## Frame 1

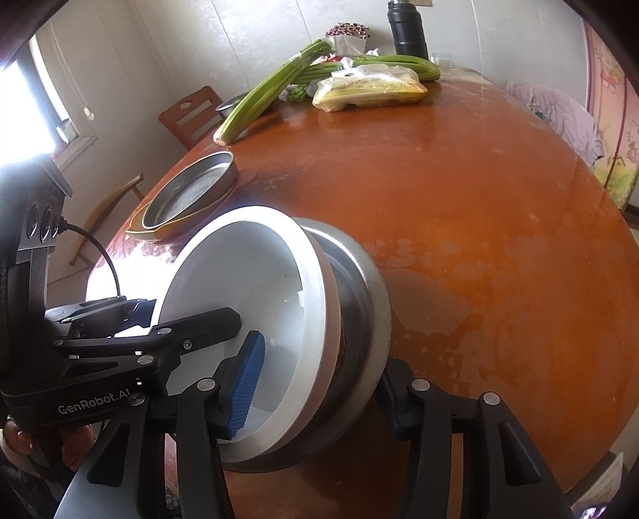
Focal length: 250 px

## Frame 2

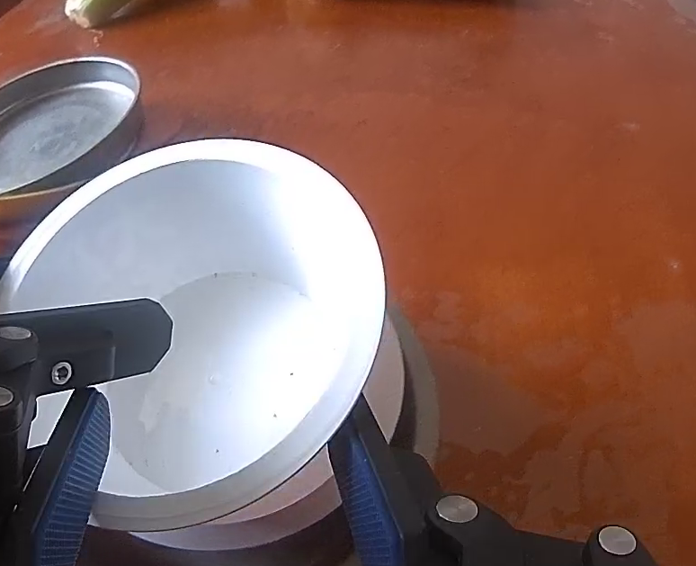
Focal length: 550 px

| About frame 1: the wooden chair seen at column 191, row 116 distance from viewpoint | 1007 mm |
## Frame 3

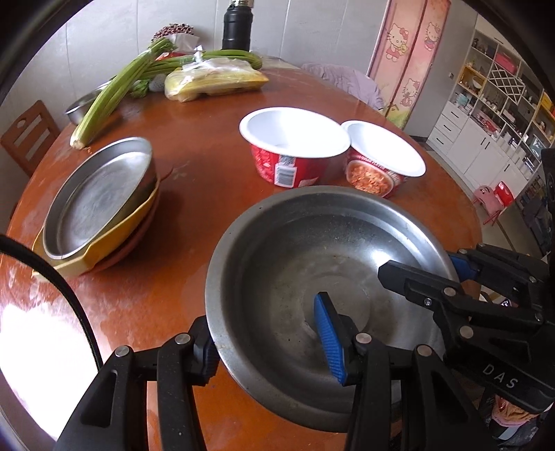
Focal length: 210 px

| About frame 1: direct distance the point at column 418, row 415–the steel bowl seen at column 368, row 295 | 51 mm |
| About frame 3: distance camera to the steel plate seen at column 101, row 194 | 152 mm |
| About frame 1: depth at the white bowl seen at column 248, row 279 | 142 mm |
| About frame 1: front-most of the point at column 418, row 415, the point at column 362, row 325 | the point at column 418, row 415 |
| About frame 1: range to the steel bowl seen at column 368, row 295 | 98 mm |
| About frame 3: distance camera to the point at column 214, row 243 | 169 mm |
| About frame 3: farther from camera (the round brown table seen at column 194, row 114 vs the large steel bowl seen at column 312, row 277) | the round brown table |
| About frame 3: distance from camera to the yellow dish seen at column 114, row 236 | 108 mm |
